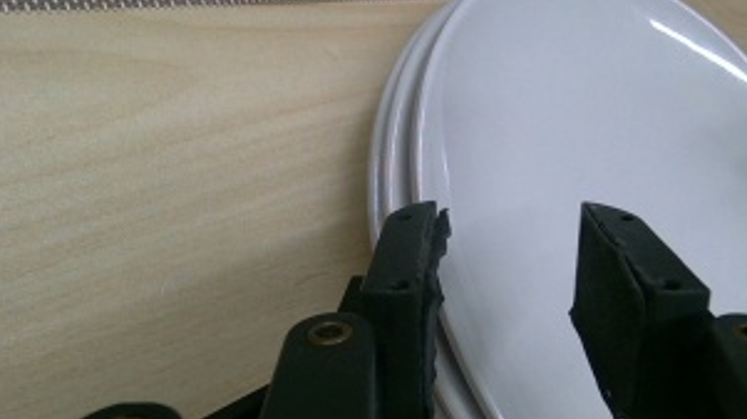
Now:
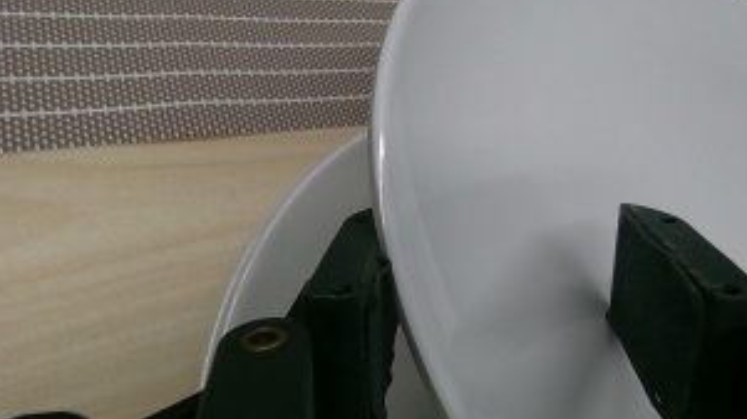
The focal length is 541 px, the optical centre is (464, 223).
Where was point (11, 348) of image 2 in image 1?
[177, 207]
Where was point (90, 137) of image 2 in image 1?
out of view
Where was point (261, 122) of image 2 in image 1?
out of view
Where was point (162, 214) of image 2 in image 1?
[278, 79]
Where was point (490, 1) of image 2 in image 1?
out of view
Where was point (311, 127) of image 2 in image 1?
out of view
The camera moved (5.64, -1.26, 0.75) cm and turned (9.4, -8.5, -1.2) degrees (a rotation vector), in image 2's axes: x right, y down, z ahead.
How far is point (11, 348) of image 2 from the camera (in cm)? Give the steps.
Same point in image 1: (177, 207)
Lens distortion: small
Corrected for the turn = (177, 207) rotated by (-9.4, 8.5, 1.2) degrees = (271, 290)
Shift in x = 271 - 11 = 260 px
Pixels from centre = 271 - 464 = -193 px
Depth = (focal length * move right - pixels from centre * move ahead) / shift = (541 * 5.64 - (-193) * 0.75) / 260 = (3051.24 - (-144.75)) / 260 = 3195.99 / 260 = 12.3 cm
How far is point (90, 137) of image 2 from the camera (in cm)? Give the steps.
Same point in image 1: out of view, so can't triangulate
Estimated depth: about 15.1 cm
